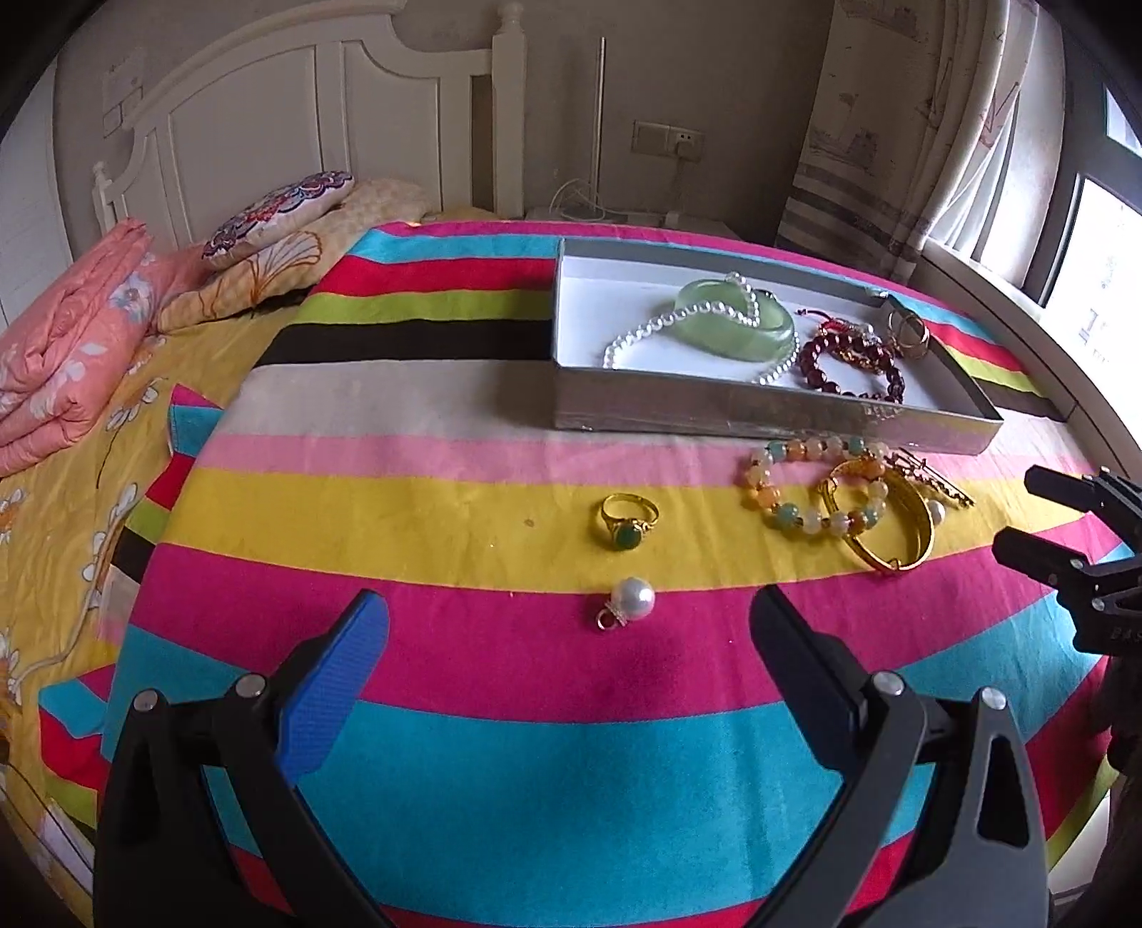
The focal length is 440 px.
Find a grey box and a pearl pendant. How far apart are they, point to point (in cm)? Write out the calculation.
Grey box: pixel (608, 285), depth ≈ 29.0 cm
Pearl pendant: pixel (632, 597), depth ≈ 12.9 cm
Offset across the image ≈ 16.9 cm
Depth offset = 29.0 − 12.9 = 16.1 cm
Distance = √(offset across the image² + depth offset²) = √(16.9² + 16.1²) = 23.3 cm
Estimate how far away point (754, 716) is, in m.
0.11
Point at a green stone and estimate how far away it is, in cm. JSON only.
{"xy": [628, 536], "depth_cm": 14.9}
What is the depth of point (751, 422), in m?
0.18
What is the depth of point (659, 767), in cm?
10.3
